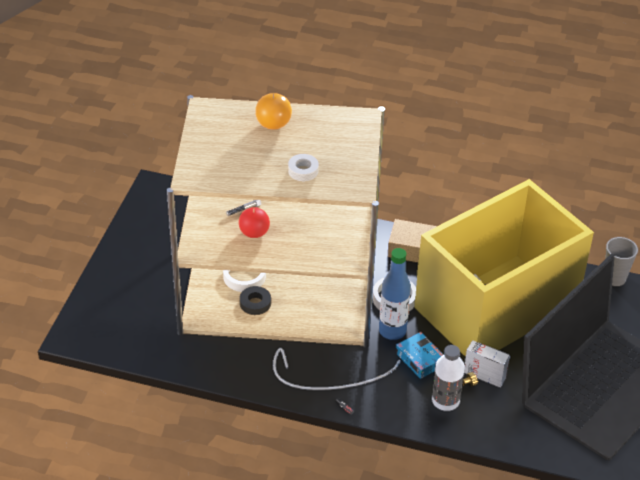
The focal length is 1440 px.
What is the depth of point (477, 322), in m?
2.934
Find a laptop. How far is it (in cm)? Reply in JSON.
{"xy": [585, 368], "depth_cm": 299.9}
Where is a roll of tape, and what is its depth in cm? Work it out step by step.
Pixel: (258, 306)
Edges: (240, 300), (270, 300)
Size in the image = 270 - 240 = 30 px
True size ≈ 6.4 cm
Depth = focal length × true size / size in the image = 1440 × 6.4 / 30 = 307.2 cm
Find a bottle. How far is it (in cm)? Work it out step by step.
Pixel: (448, 379)
Edges: (435, 376), (462, 379)
Size in the image = √((462 - 435)² + (379 - 376)²) = 27 px
True size ≈ 5.4 cm
Depth = focal length × true size / size in the image = 1440 × 5.4 / 27 = 288.0 cm
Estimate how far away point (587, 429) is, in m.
2.886
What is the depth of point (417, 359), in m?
2.987
